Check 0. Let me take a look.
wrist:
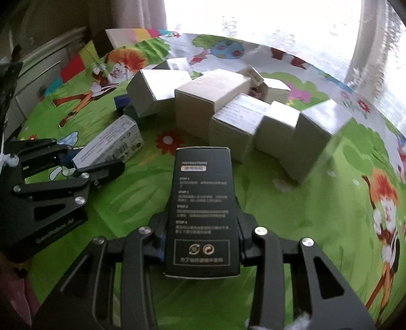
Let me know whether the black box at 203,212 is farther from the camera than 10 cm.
No
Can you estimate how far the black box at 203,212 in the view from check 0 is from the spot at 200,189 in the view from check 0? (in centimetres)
1.5
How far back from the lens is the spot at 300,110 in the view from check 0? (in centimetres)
23.0
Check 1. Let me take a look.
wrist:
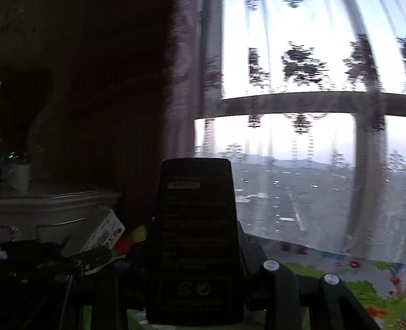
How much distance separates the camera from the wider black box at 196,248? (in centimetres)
8.2
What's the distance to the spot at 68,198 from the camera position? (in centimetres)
54.5
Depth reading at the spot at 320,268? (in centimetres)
51.5
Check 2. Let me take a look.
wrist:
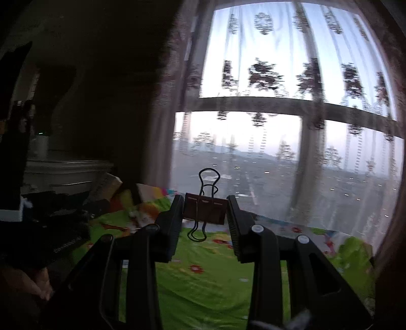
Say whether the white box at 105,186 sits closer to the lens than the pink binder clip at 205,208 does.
No
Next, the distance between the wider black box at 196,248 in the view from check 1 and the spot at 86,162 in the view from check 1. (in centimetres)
92.9
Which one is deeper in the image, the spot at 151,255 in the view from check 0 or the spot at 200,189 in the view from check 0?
spot at 200,189 in the view from check 0
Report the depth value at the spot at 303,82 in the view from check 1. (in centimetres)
60.6
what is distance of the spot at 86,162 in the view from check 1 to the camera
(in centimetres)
84.4
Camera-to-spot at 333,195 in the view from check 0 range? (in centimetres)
13.0
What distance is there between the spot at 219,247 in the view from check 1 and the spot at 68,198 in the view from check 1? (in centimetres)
63.5
